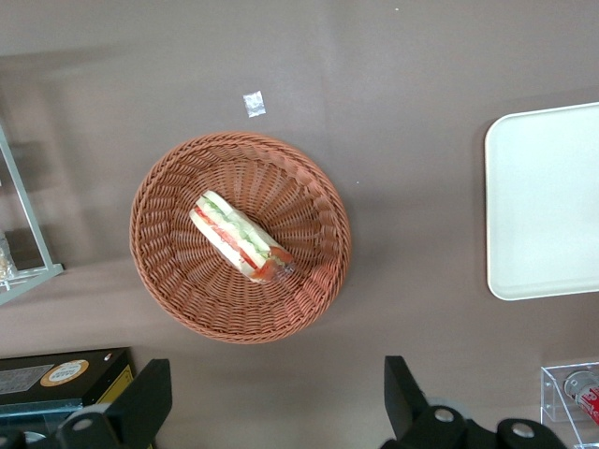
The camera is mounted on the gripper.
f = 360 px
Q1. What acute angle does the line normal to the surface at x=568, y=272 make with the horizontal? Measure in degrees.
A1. 90

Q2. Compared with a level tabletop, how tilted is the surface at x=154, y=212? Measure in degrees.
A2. 60

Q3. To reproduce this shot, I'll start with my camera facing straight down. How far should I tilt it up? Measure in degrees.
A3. 14

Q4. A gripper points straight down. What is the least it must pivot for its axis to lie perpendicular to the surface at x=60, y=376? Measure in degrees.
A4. 89

